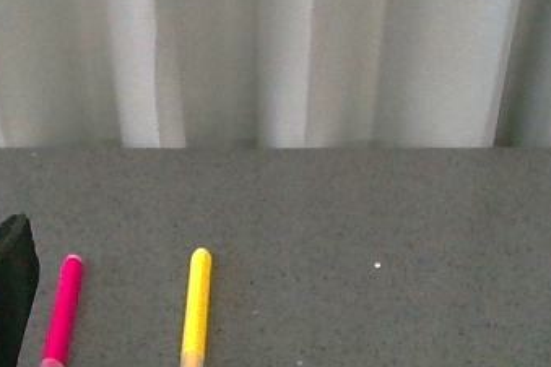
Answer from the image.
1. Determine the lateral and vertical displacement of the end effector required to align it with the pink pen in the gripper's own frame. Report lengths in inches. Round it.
Left by 5 inches, down by 11 inches.
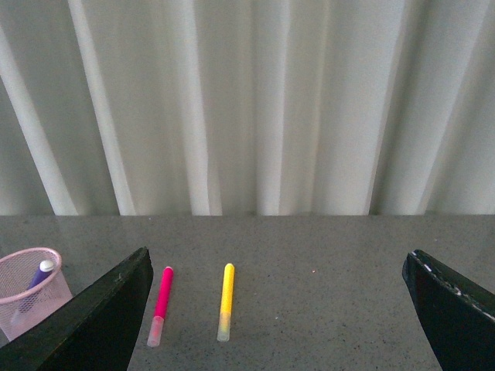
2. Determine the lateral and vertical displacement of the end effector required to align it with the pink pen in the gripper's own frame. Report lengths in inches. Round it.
Left by 5 inches, down by 11 inches.
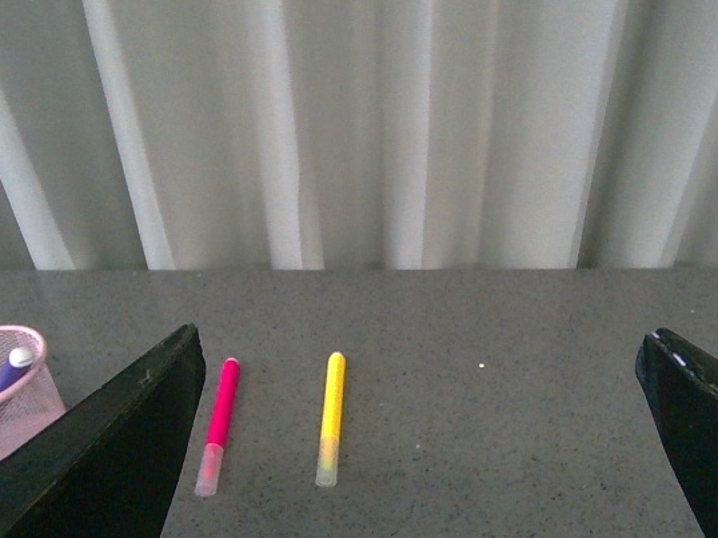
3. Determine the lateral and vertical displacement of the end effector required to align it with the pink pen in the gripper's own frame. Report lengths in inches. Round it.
Left by 5 inches, down by 11 inches.
